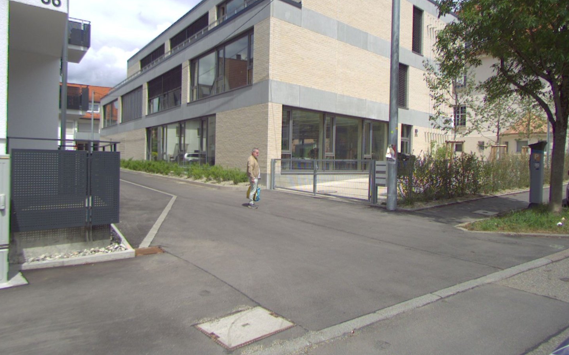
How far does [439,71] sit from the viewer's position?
52.2ft

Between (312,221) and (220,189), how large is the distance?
7.63 meters

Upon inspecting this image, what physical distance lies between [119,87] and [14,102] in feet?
110

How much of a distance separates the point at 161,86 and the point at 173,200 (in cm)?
1756

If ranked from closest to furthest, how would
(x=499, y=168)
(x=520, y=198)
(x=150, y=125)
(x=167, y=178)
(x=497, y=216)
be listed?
(x=497, y=216) < (x=520, y=198) < (x=499, y=168) < (x=167, y=178) < (x=150, y=125)

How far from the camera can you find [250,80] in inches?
722

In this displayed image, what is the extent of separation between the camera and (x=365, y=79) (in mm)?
21346

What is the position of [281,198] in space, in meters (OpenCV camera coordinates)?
(-0.14, 0.67, 13.20)

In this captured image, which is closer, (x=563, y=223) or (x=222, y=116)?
(x=563, y=223)

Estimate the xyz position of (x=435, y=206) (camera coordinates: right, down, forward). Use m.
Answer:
(4.31, 0.79, 11.79)

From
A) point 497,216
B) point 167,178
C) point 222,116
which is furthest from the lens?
point 167,178

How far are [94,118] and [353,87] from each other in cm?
4599

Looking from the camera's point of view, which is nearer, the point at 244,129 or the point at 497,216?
the point at 497,216

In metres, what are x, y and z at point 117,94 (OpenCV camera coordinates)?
(-17.05, -8.18, 38.05)

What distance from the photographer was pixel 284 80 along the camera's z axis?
670 inches

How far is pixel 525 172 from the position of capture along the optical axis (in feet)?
61.1

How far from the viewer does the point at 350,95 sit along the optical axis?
2050cm

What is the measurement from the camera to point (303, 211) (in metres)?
10.5

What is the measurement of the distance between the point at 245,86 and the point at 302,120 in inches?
279

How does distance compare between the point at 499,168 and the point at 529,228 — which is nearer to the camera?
the point at 529,228

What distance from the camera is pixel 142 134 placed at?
31031mm

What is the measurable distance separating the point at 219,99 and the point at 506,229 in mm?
14769

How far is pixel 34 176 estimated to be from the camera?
471 centimetres
